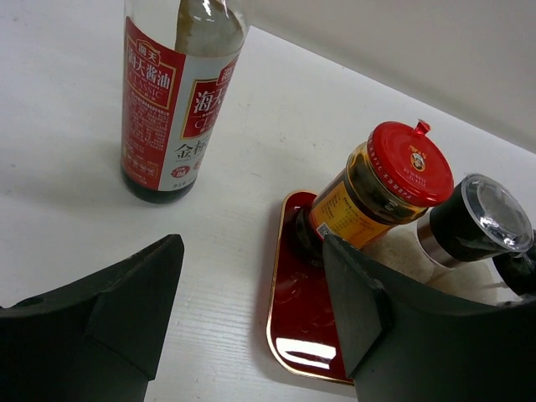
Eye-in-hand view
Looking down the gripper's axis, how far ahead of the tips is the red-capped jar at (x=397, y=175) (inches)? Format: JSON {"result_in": 2.3}
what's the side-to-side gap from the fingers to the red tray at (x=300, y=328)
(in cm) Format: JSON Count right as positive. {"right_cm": 3.7}
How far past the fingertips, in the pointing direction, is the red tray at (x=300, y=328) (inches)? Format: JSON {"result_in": 0.4}
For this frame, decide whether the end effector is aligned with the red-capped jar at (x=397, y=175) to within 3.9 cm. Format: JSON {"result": false}
